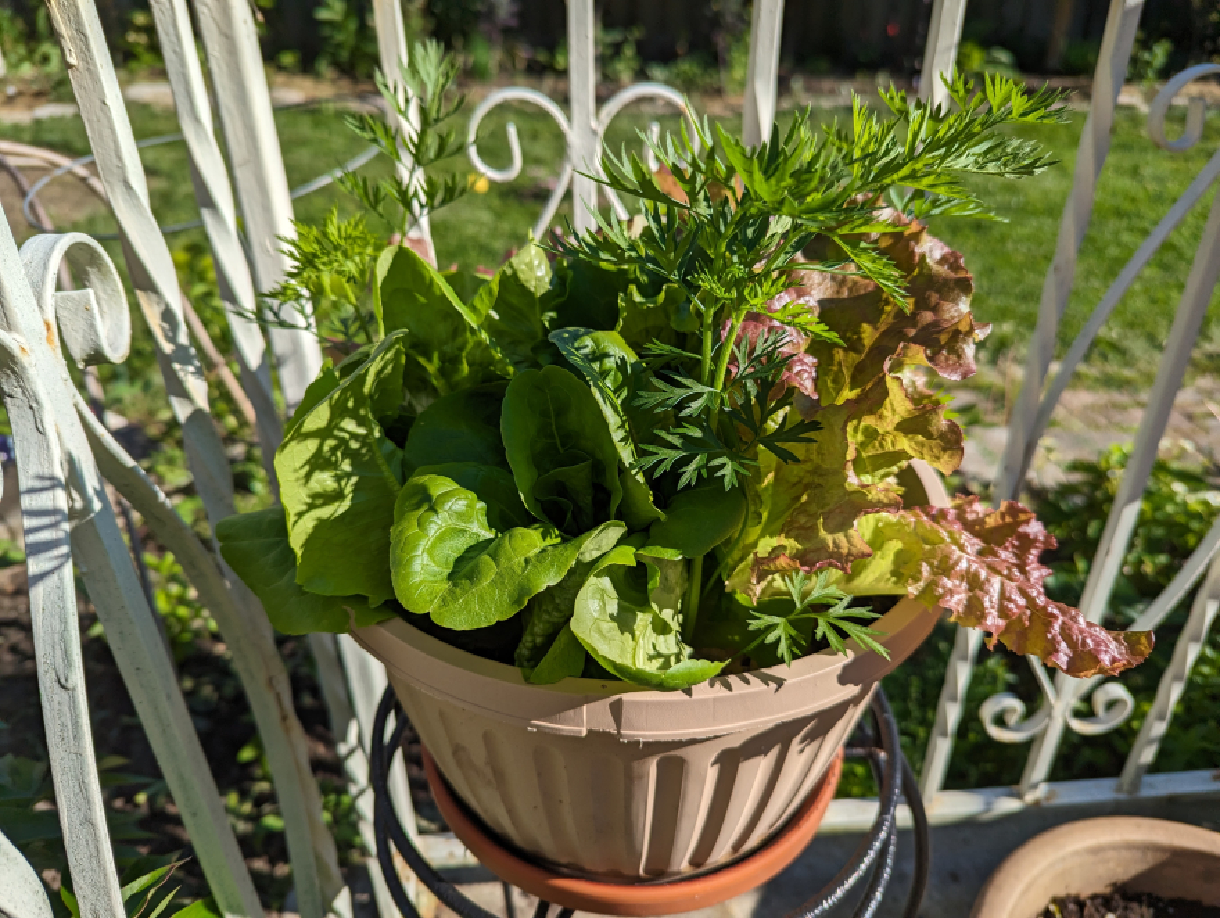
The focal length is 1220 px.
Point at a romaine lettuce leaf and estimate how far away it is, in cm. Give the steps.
Pixel: (345, 481)
Edges: (329, 595), (387, 337)
Apparent span = √((387 - 329)² + (595 - 337)²) = 264 px
Physical span ≈ 13.5 cm
Depth = focal length × physical span / apparent span = 1220 × 13.5 / 264 = 62.4 cm
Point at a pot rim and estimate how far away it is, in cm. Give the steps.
Pixel: (635, 699)
Edges: (361, 645), (922, 641)
Apparent span = √((922 - 361)² + (645 - 641)²) = 561 px
Physical span ≈ 27.5 cm
Depth = focal length × physical span / apparent span = 1220 × 27.5 / 561 = 59.8 cm
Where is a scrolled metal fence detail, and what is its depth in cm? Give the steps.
Pixel: (569, 142)
Edges: (472, 158), (691, 117)
Apparent span = √((691 - 472)² + (158 - 117)²) = 223 px
Physical span ≈ 15.0 cm
Depth = focal length × physical span / apparent span = 1220 × 15.0 / 223 = 82.1 cm
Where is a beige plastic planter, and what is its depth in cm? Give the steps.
Pixel: (635, 746)
Edges: (431, 755), (847, 734)
Apparent span = √((847 - 431)² + (755 - 734)²) = 417 px
Physical span ≈ 21.8 cm
Depth = focal length × physical span / apparent span = 1220 × 21.8 / 417 = 63.8 cm
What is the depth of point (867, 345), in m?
0.622
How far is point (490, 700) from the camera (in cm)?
60.2
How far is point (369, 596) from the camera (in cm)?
62.5
